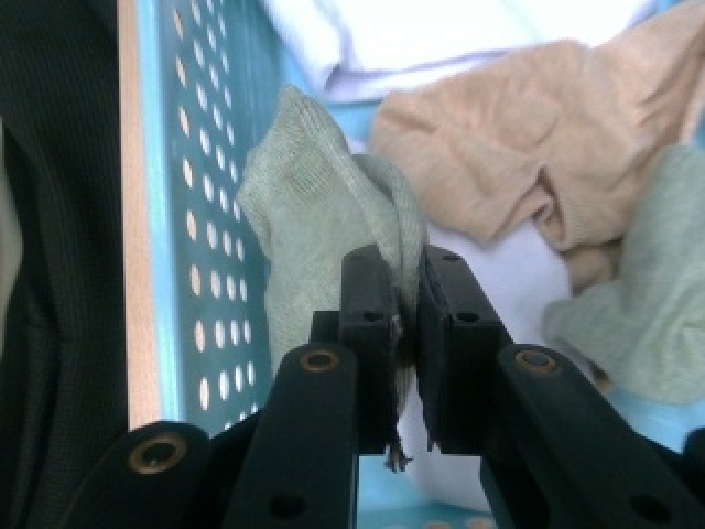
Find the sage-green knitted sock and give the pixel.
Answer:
(327, 208)

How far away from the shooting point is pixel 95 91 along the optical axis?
22.6 cm

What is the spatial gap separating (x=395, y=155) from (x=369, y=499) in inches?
5.19

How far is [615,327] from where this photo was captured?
149 mm

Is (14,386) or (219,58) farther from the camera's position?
(14,386)

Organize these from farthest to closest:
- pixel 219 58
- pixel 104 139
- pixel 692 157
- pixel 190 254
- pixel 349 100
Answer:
pixel 104 139, pixel 349 100, pixel 219 58, pixel 692 157, pixel 190 254

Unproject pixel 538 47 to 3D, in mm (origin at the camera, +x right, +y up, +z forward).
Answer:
(73, 85, 187)

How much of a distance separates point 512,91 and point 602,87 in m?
0.035

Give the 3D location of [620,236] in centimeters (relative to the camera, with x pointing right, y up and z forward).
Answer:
(10.4, 1.1, 18.5)

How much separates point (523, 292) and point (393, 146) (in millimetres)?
73

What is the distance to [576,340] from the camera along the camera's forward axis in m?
0.152

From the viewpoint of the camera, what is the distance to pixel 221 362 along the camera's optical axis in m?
0.142

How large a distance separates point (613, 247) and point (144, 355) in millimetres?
190

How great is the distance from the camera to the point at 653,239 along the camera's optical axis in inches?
6.02

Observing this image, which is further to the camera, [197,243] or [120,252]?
[120,252]

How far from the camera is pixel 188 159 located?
134mm

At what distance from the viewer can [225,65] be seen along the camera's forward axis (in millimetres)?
185

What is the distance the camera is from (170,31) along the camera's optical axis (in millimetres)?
132

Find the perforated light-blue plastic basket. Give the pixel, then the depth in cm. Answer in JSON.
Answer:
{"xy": [205, 208], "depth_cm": 14.2}
